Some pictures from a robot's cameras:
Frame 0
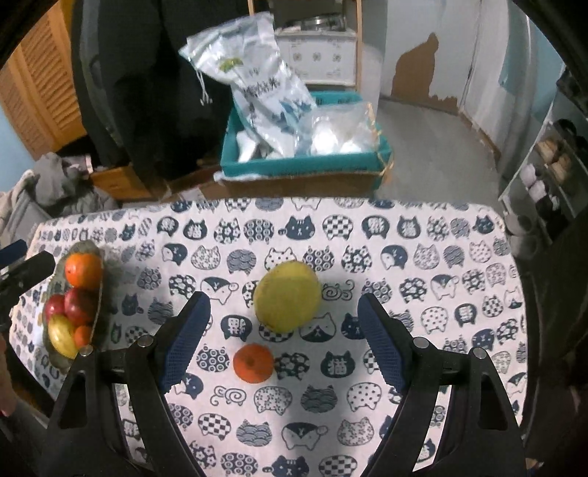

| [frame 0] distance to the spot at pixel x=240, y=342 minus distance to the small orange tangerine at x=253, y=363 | 4.8 centimetres |
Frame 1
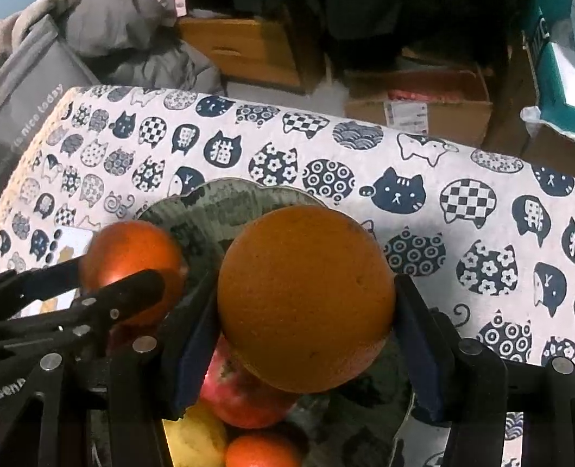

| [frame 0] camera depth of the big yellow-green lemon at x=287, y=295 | 21.7 centimetres |
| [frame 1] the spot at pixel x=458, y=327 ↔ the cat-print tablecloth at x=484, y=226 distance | 6.8 centimetres |
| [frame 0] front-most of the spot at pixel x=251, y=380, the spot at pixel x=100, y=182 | The spot at pixel x=251, y=380 |
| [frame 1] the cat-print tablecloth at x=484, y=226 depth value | 19.1 centimetres |
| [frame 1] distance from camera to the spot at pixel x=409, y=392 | 17.2 centimetres |
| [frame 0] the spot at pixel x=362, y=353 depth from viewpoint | 22.5 centimetres |
